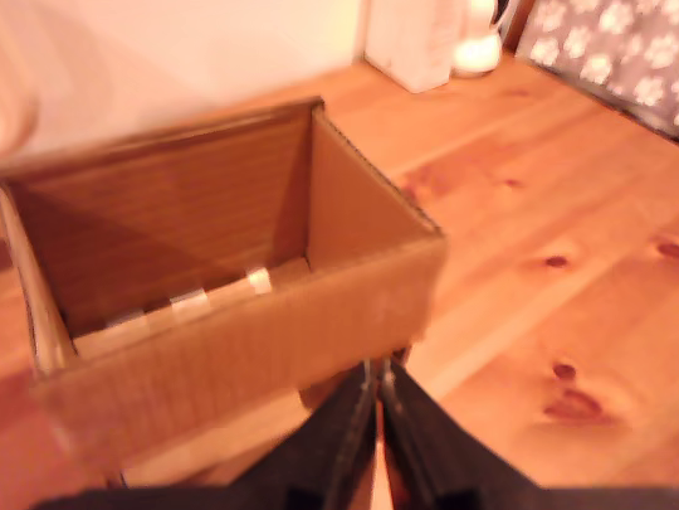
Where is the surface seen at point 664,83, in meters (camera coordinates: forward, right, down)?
(0.606, 0.351, -0.185)

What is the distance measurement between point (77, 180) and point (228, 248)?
0.303ft

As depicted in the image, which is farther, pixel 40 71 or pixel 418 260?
pixel 40 71

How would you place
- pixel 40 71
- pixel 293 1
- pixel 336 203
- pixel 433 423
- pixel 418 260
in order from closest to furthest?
pixel 433 423
pixel 418 260
pixel 336 203
pixel 40 71
pixel 293 1

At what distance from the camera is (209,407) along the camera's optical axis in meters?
0.22

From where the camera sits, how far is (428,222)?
0.22 metres

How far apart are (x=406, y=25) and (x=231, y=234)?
14.99 inches

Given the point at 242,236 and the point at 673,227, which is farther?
the point at 673,227

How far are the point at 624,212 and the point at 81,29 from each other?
1.583 feet

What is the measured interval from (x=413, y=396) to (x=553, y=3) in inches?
26.67

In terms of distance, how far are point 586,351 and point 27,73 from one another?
0.39m

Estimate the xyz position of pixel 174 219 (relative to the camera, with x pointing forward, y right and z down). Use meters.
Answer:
(0.284, -0.082, -0.017)

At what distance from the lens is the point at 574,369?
38.9 cm

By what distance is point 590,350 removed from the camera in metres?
0.40

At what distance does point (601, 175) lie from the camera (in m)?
0.54

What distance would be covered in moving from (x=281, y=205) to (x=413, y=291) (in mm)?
110

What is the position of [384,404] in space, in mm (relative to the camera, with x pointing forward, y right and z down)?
(109, 9, 29)

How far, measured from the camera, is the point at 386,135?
565mm

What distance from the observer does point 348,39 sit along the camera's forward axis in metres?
0.63

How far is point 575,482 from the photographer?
335 mm

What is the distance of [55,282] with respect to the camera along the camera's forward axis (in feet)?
0.90

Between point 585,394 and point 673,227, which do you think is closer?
point 585,394

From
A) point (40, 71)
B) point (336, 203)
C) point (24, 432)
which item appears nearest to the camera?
point (336, 203)
